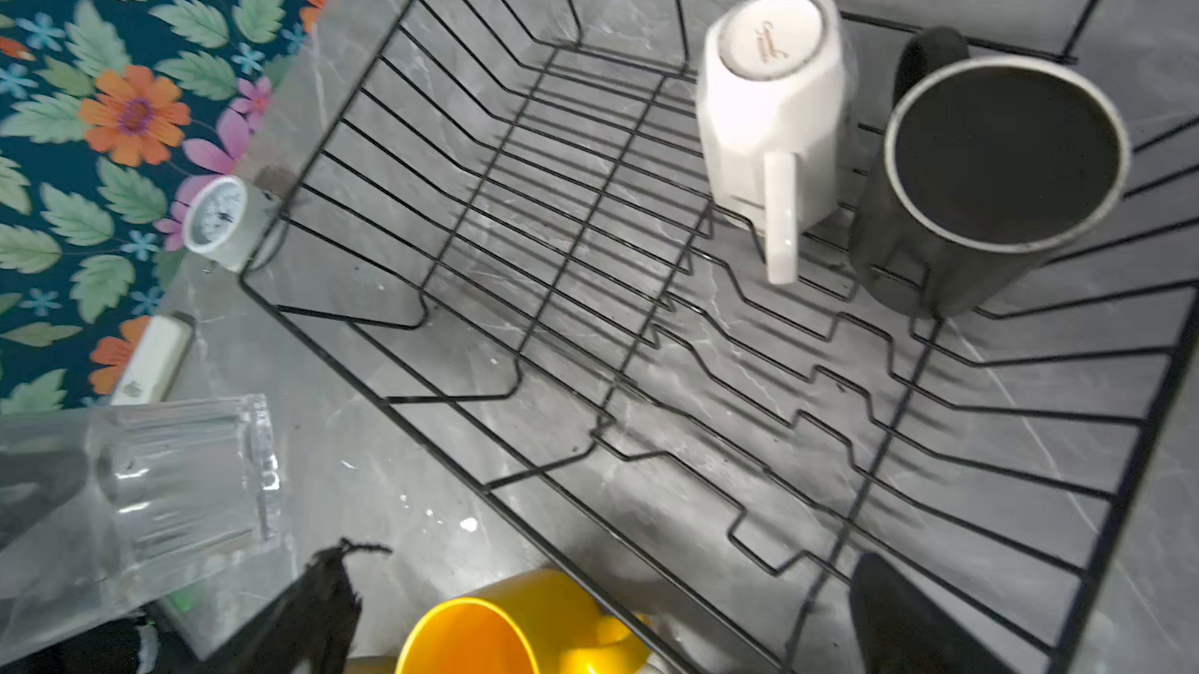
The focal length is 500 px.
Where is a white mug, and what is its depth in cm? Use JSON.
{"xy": [774, 80], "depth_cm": 21.6}
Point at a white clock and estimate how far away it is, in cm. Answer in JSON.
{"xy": [228, 213], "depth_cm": 50.4}
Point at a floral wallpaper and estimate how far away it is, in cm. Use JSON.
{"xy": [84, 13], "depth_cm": 51.2}
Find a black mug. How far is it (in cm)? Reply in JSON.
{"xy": [1002, 167], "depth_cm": 19.1}
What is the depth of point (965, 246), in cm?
18.8
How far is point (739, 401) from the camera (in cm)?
31.9
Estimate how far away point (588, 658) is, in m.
0.228
